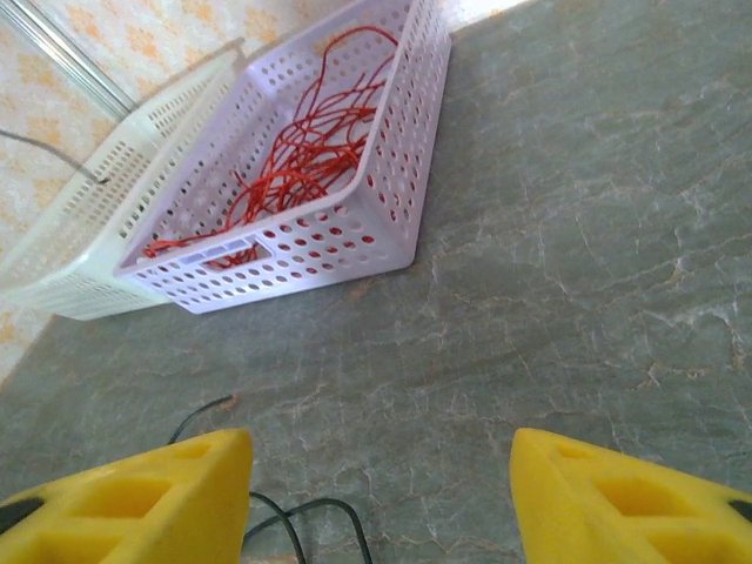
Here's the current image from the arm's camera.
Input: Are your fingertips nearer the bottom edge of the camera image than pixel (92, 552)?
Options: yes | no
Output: no
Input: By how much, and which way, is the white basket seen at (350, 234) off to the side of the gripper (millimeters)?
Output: 19 mm left.
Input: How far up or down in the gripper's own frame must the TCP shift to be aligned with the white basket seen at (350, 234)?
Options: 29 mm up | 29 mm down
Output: 29 mm down
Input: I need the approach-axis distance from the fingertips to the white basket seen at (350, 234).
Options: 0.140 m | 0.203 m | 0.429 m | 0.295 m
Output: 0.203 m
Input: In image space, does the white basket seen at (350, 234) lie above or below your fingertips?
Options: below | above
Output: above
